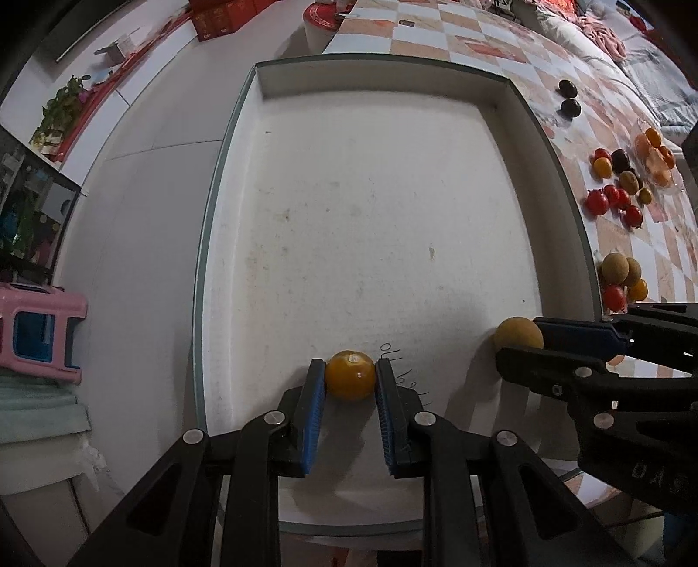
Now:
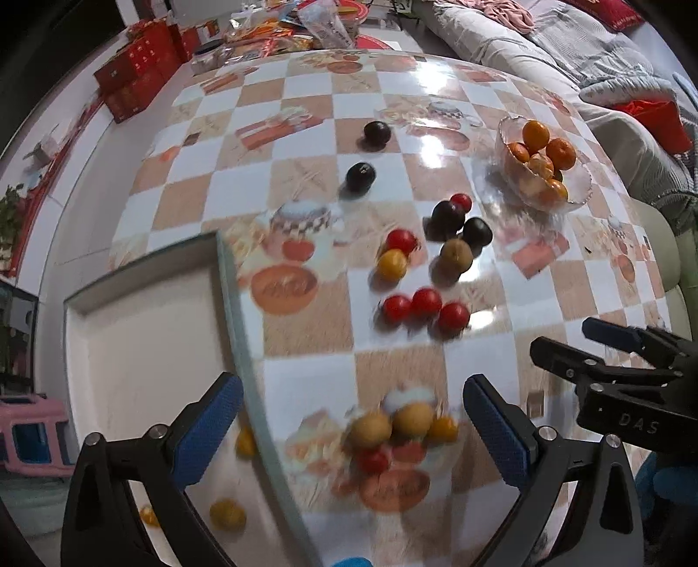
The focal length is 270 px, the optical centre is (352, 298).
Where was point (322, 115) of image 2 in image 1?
[522, 59]
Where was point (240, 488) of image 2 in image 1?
[524, 310]
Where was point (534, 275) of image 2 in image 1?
[656, 222]
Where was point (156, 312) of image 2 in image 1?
[418, 111]
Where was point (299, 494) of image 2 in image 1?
hidden
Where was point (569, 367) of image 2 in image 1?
moved
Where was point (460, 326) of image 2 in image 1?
[639, 222]
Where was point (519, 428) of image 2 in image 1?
on the gripper
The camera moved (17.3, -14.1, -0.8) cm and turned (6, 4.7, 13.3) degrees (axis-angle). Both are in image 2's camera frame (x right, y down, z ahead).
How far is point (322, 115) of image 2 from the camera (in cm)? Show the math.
Same point in image 1: (522, 59)
Lens distortion: too large to triangulate
Estimated depth ≈ 25.8 cm
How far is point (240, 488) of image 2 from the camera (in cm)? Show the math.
Same point in image 1: (524, 310)
Lens distortion: too large to triangulate
Estimated depth ≈ 15.0 cm
